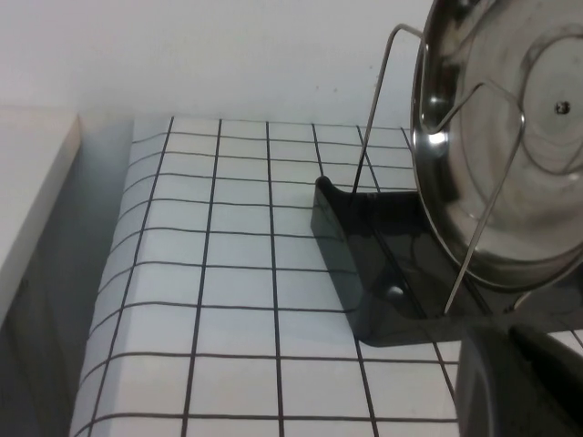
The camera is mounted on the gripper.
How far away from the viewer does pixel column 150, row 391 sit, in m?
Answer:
0.315 meters
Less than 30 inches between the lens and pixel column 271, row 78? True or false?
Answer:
true
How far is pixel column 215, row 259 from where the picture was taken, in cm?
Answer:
41.1 centimeters
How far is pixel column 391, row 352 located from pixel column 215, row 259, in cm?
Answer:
14.4 centimeters
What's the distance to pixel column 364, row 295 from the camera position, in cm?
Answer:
34.5 centimeters
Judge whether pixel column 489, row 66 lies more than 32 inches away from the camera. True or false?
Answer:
false
